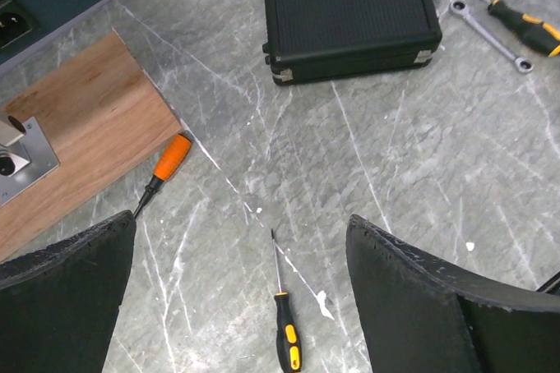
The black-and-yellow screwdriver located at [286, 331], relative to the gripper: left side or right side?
right
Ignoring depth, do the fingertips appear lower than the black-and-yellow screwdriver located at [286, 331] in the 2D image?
no
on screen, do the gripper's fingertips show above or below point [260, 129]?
below
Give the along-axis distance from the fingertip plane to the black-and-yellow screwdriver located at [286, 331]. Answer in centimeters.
3.1 cm
